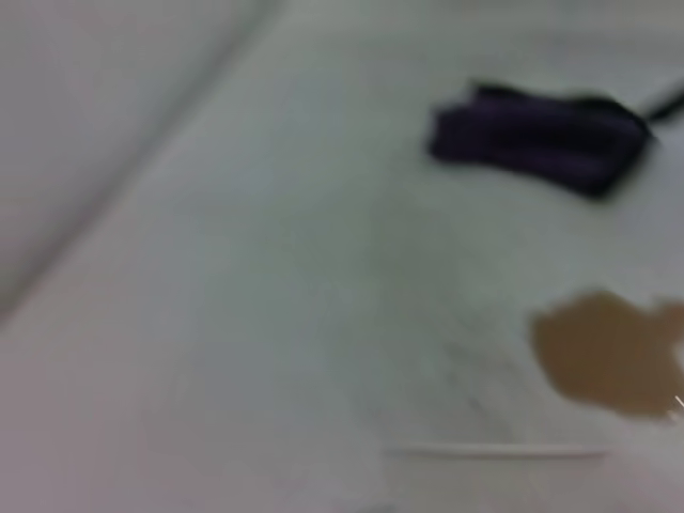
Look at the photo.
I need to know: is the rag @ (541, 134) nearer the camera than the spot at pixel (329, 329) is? no
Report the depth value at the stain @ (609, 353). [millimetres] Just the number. 305
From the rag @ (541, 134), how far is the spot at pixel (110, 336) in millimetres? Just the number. 280
